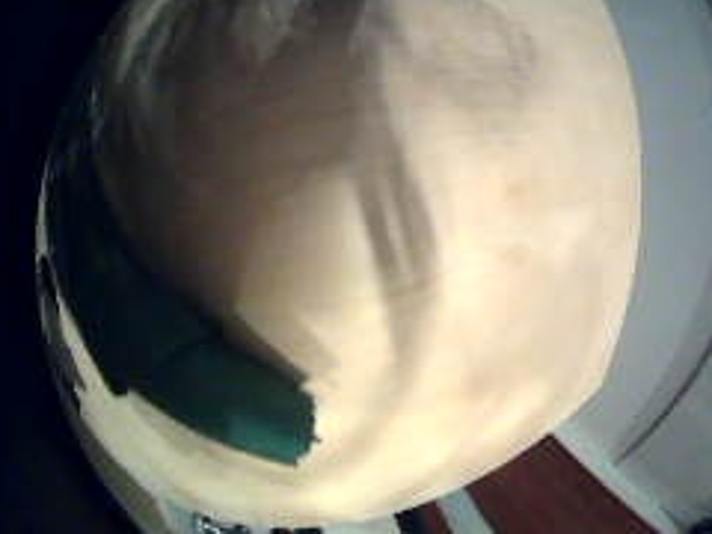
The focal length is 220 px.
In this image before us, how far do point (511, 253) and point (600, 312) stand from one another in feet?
0.364

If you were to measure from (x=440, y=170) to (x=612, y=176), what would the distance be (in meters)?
0.102

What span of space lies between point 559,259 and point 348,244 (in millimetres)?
88

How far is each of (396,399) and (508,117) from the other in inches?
4.43

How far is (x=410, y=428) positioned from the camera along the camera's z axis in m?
0.093

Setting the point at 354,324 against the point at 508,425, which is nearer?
the point at 354,324

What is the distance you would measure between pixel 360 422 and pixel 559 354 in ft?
0.392

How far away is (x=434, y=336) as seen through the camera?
7.5 cm

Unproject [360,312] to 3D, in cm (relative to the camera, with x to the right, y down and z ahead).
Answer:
(0.1, 1.4, 6.9)

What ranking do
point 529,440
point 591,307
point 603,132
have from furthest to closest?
point 529,440, point 591,307, point 603,132

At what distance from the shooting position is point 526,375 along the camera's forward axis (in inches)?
3.67

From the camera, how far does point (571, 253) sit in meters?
0.068

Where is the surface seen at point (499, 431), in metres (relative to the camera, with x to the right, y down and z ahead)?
(0.088, 0.119, 0.112)

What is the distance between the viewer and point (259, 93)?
0.047 metres

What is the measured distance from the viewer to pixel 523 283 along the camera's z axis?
0.071 meters

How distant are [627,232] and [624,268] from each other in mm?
29

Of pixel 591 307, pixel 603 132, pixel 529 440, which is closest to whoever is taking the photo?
pixel 603 132

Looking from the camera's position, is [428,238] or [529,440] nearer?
[428,238]

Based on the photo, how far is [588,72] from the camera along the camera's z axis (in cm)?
3.8

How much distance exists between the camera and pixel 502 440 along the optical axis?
0.119 m

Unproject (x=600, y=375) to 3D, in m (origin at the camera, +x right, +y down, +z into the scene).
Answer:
(0.230, 0.120, 0.119)

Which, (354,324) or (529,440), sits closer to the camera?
(354,324)

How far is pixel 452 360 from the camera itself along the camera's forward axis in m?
0.080
